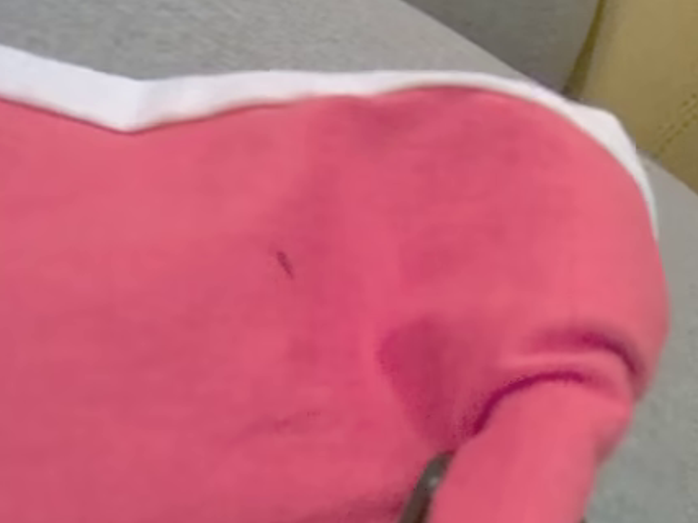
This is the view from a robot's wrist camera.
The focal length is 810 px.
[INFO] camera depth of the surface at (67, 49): 0.196 m
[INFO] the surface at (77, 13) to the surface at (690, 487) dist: 0.194 m
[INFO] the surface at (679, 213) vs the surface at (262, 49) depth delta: 0.078 m
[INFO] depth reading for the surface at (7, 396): 0.128 m
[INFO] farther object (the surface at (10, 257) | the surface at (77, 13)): the surface at (77, 13)
